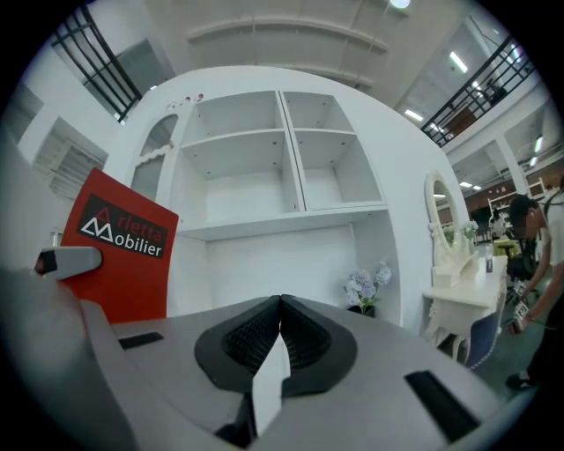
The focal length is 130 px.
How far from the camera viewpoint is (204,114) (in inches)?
19.47

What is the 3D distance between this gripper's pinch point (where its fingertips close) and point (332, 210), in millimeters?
307

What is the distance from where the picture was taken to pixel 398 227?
59.5 cm

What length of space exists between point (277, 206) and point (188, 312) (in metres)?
0.533

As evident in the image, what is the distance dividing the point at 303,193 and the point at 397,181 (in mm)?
730

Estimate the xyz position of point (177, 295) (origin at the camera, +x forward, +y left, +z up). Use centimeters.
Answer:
(30.2, 30.6, -19.5)

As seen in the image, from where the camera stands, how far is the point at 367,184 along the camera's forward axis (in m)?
0.434

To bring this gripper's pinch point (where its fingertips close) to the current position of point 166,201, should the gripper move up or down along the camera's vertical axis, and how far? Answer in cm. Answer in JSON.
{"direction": "up", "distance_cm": 13.5}

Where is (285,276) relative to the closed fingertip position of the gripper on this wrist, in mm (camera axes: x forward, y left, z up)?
(445, -20, -152)

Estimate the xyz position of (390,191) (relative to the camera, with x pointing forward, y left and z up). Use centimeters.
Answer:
(62.9, -62.2, 21.3)

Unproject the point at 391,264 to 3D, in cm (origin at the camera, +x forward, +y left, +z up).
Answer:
(36.5, -36.4, -12.2)

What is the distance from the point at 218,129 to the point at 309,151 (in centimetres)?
54.7

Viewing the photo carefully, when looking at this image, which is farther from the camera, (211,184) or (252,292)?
(211,184)

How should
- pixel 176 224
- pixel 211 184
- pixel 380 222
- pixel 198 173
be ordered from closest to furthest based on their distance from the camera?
pixel 176 224 < pixel 380 222 < pixel 198 173 < pixel 211 184

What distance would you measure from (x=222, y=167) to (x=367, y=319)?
66.8cm

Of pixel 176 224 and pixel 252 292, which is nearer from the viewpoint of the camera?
pixel 176 224

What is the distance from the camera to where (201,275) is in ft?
1.511

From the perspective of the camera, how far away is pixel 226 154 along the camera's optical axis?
1.542ft

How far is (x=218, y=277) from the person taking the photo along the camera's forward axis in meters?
0.532

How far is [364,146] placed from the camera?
16.33 inches

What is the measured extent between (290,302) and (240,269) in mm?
507

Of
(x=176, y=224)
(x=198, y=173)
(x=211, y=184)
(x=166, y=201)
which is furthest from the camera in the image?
(x=211, y=184)

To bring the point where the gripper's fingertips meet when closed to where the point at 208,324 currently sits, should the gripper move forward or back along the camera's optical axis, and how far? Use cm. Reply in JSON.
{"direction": "back", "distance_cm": 5.1}

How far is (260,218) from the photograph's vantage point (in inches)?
13.40

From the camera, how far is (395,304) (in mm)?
335

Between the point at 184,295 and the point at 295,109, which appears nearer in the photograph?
the point at 184,295

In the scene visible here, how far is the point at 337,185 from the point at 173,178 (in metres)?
0.713
